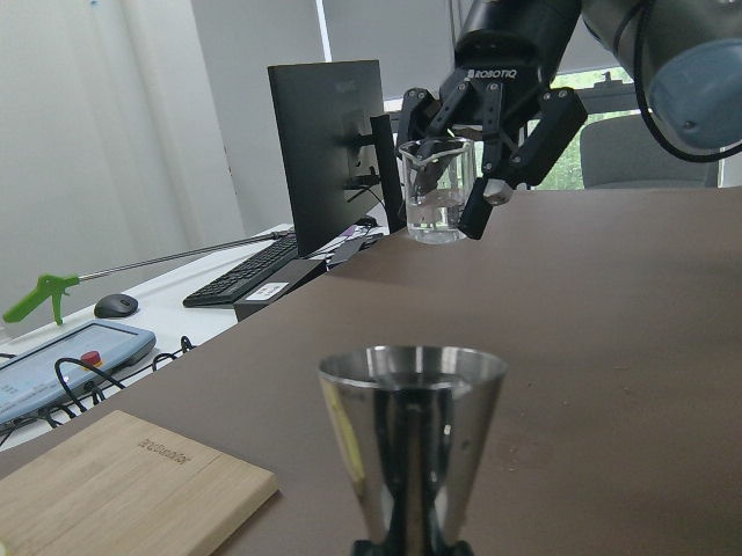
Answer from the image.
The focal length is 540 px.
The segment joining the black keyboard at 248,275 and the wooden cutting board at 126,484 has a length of eighty-two centimetres.
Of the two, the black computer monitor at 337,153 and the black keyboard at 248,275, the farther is the black keyboard.
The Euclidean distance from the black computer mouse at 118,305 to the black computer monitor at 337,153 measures sixty-one centimetres.
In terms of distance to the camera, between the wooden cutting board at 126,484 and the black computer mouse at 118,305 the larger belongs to the black computer mouse.
